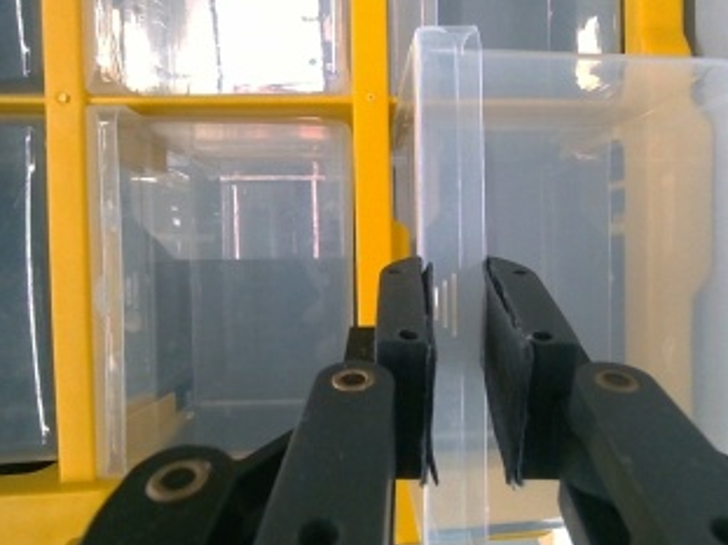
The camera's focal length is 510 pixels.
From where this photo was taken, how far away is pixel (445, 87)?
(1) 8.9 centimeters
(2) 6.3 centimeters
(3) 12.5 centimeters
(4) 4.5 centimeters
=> (1)
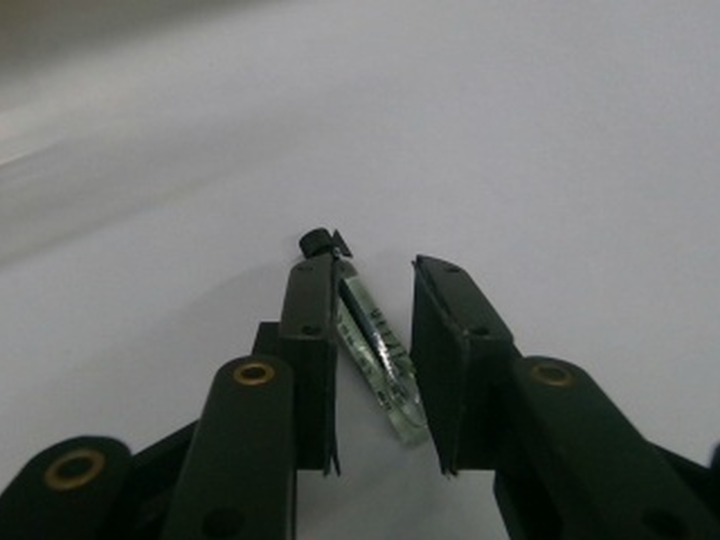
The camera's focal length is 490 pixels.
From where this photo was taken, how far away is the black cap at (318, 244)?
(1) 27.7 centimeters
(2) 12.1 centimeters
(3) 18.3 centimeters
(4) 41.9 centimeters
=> (2)
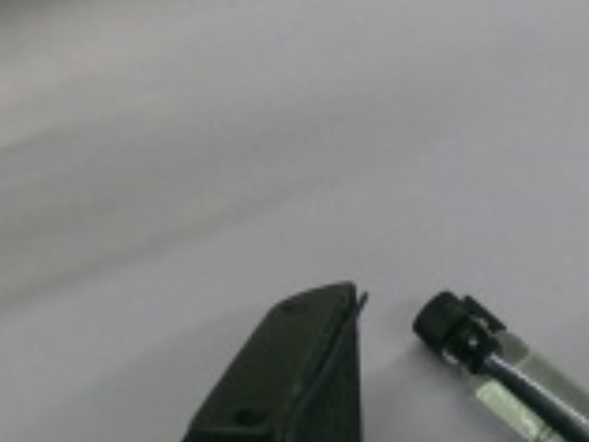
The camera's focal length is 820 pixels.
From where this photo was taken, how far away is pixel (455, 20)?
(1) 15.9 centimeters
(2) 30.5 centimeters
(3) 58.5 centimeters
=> (1)
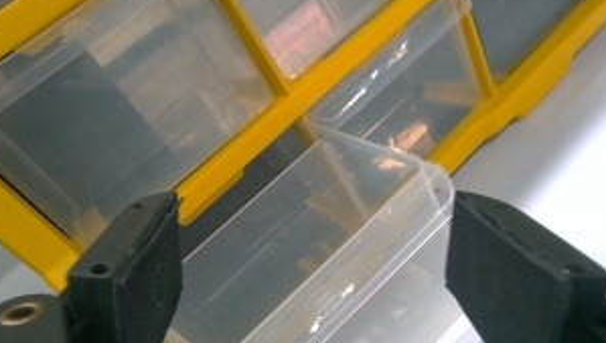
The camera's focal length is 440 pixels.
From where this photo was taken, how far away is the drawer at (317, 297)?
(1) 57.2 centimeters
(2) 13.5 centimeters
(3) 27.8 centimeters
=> (2)
